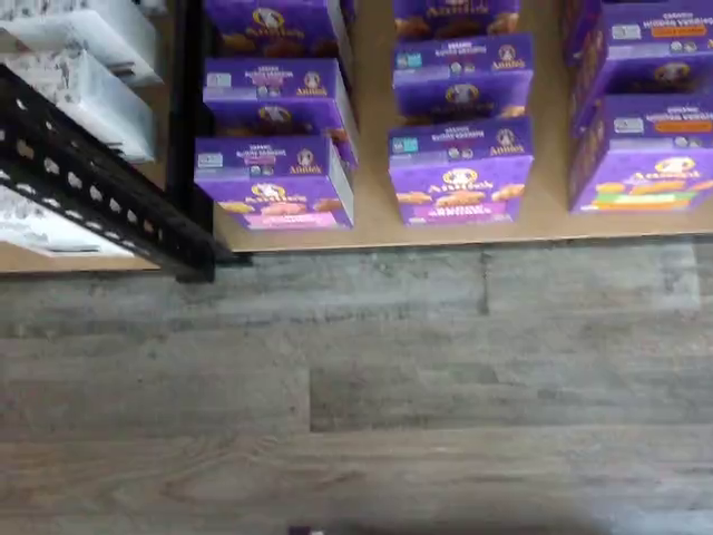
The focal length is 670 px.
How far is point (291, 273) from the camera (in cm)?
92.8
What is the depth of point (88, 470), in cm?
90.5
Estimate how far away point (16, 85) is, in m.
0.491
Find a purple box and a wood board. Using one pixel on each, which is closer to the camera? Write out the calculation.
Purple box: at (457, 172), depth ≈ 66.6 cm
Wood board: at (546, 220), depth ≈ 82.7 cm
Comparison: 66.6 < 82.7
Closer: purple box
